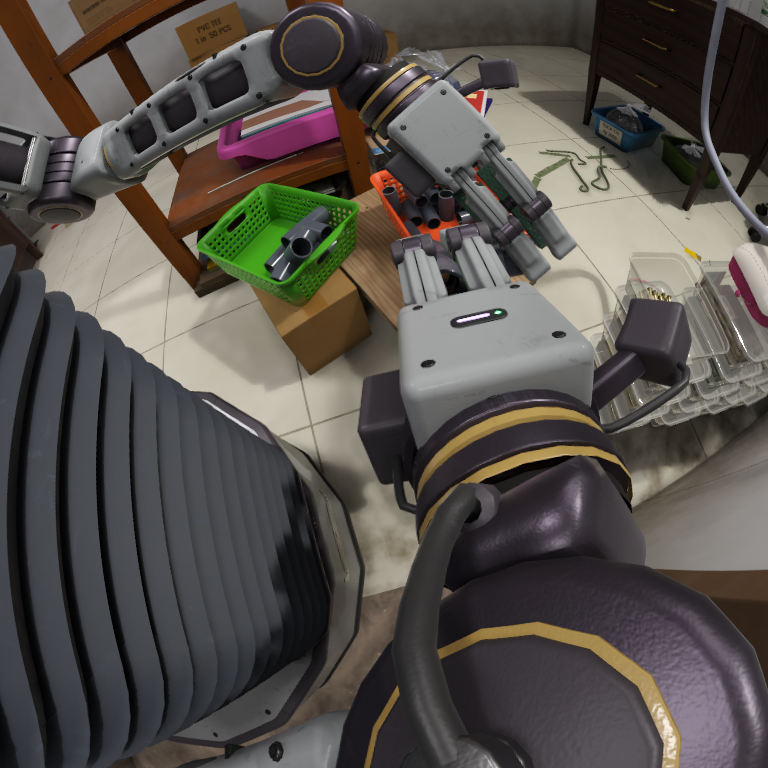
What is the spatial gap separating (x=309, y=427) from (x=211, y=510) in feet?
1.683

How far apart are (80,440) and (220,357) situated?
0.786 metres

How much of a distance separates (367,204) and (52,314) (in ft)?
2.470

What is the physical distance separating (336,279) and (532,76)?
1.975 meters

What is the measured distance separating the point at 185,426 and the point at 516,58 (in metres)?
2.786

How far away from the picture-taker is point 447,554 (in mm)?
56

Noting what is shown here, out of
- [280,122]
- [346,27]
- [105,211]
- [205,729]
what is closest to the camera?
[346,27]

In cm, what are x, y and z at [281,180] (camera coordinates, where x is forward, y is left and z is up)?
(78.8, 25.8, 51.2)

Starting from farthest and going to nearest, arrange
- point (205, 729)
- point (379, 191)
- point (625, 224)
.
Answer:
point (625, 224), point (379, 191), point (205, 729)

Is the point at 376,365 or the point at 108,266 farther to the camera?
the point at 108,266

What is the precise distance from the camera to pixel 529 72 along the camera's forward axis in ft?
4.797

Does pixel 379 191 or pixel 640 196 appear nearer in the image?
pixel 379 191

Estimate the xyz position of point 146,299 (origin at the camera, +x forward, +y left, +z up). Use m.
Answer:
(1.031, 0.811, 0.288)

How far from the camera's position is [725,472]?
1.171 ft

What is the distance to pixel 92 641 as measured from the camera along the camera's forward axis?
8.9 centimetres

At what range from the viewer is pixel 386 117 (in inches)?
8.15

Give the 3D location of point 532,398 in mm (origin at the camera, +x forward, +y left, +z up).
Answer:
(88, -38, -4)

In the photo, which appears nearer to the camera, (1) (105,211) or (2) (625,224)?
(2) (625,224)

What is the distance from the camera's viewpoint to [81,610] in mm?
94

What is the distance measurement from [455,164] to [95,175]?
0.380m

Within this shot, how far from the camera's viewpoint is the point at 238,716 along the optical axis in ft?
1.008

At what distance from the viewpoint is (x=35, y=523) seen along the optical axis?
0.090 meters

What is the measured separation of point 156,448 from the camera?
18.7 centimetres
